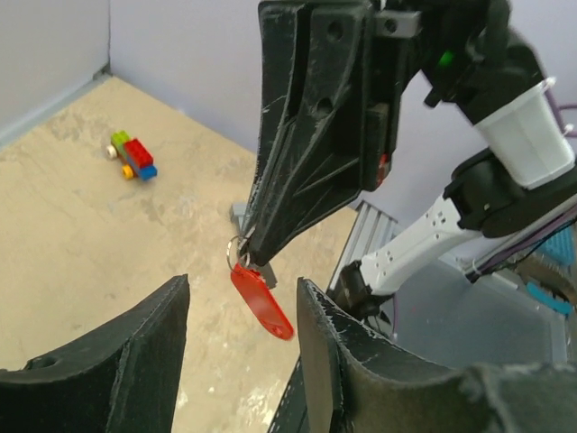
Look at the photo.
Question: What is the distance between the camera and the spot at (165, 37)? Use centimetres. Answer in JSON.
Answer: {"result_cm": 87.6}

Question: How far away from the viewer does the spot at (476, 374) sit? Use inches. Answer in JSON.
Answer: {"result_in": 1.4}

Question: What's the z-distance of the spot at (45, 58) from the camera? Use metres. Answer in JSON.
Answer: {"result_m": 0.774}

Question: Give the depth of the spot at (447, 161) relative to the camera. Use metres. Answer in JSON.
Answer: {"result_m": 0.818}

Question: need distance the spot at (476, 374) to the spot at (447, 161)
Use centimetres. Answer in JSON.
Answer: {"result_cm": 85.2}

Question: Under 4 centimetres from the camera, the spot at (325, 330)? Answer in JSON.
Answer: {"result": false}

